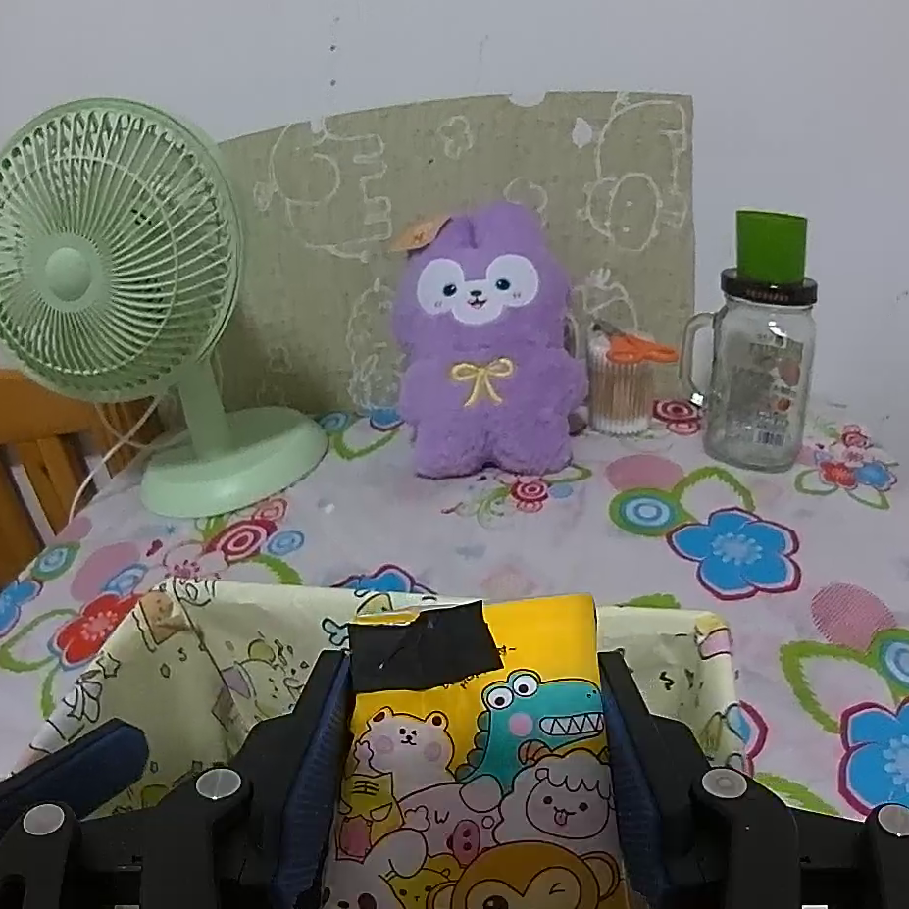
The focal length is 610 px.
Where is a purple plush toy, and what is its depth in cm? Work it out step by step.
Position in the image: (493, 384)
Edges: (402, 346), (563, 336)
Span in the image = √((563 − 402)² + (346 − 336)²) = 161 px
Real span ≈ 11.9 cm
Depth = focal length × real span / span in the image = 610 × 11.9 / 161 = 45.1 cm
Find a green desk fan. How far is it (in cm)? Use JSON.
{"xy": [107, 221], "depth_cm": 28.3}
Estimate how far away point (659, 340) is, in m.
0.512
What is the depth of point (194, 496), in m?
0.437
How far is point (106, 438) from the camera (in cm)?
57.6
